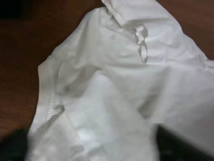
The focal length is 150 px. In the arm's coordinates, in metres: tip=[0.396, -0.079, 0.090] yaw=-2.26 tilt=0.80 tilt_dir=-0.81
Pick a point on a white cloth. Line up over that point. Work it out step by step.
White cloth: pixel (129, 89)
Going straight down, the gripper lands at: (82, 131)
Gap right in the image ≈ 0.068 m
Gap up in the image ≈ 0.062 m
Image right, in the arm's axes = (cos(yaw), sin(yaw)) = (cos(-2.26), sin(-2.26)) = (-0.636, -0.772)
Image up, in the arm's axes = (-sin(yaw), cos(yaw)) = (0.772, -0.636)
Move = gap right · image right + gap up · image up = 0.068 · (-0.636, -0.772) + 0.062 · (0.772, -0.636) = (0.005, -0.092) m
Goal = tip + move = (0.396, -0.079) + (0.005, -0.092) = (0.401, -0.171) m
Length of the move = √(0.005² + (-0.092)²) = 0.092 m
Lined up to begin with (within 0.02 m)? 0.092 ≥ 0.02, so no
